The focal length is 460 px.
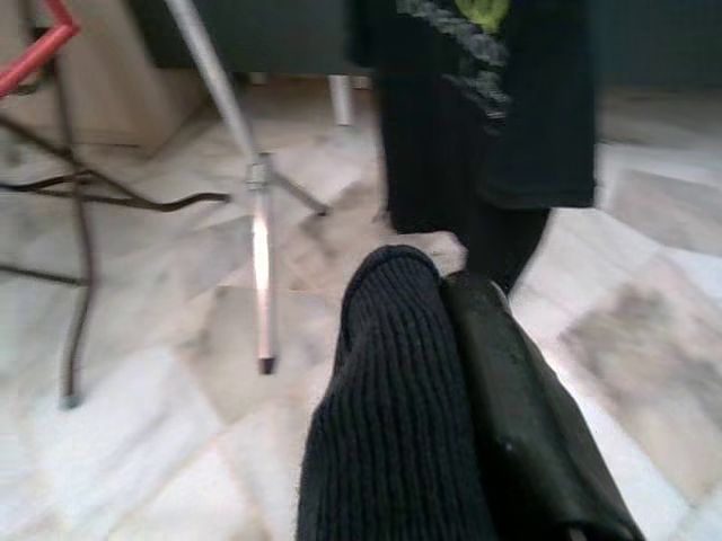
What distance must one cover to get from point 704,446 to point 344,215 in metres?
0.82

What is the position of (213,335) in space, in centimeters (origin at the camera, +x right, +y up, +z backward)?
(-30.1, -14.5, -91.3)

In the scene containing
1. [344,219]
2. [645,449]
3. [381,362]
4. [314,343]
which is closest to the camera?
[381,362]

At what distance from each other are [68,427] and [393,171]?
2.416ft

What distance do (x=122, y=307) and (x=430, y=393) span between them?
41.93 inches

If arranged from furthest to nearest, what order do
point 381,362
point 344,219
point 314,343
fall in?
point 344,219 → point 314,343 → point 381,362

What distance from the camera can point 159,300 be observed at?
987 millimetres

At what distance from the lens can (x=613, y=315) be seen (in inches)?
34.43

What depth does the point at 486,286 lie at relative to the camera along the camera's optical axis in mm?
84

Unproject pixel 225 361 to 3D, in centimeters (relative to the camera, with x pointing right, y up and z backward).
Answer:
(-26.5, -18.9, -87.1)

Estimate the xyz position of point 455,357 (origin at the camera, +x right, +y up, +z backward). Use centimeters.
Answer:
(1.4, -1.4, -6.7)

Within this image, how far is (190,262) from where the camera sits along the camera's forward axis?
3.480 feet

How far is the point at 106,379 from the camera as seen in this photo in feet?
2.84

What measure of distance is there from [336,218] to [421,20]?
27.09 inches

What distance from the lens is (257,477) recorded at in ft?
2.38

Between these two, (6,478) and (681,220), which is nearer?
(6,478)

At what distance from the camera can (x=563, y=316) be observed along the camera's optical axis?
0.88m

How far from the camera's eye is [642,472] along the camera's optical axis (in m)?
0.68

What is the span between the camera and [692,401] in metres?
0.75

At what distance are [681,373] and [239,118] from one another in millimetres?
861

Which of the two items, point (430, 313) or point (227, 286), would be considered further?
point (227, 286)

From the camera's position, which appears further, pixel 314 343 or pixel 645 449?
pixel 314 343

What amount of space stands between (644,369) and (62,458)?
1.03m
